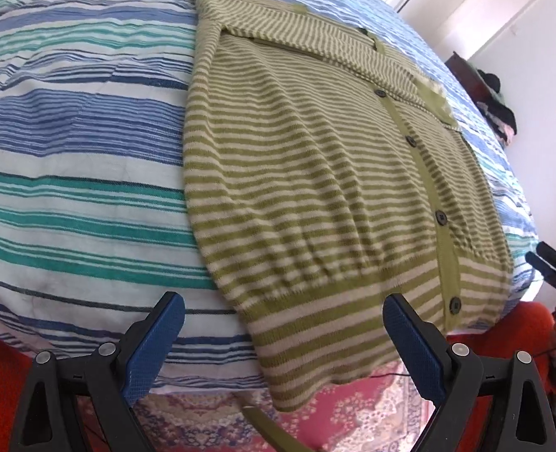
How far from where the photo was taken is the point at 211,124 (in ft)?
0.447

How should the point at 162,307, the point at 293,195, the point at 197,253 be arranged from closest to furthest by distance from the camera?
the point at 162,307 → the point at 197,253 → the point at 293,195

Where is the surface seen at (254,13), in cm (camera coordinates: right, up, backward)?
(-3.0, 26.1, -23.6)

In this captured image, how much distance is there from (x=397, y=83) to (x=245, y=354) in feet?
1.285

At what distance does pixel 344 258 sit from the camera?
0.139 metres

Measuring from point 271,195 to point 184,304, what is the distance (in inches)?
2.77

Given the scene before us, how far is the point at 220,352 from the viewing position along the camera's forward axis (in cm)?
10.7

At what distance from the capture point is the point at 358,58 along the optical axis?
0.274 meters

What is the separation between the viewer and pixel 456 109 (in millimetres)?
465

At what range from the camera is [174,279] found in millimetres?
103

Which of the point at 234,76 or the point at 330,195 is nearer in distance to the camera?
the point at 330,195

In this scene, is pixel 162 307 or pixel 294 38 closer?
pixel 162 307

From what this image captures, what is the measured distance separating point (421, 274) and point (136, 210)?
0.626 feet

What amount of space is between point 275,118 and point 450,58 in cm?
216.4

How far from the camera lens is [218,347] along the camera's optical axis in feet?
0.349

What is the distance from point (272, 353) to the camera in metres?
0.110

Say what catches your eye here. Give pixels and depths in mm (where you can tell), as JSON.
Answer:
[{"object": "bed cover", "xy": [56, 148]}, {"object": "red patterned rug", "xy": [219, 431], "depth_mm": 425}]

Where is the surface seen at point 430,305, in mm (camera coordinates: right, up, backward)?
(120, -63, -169)
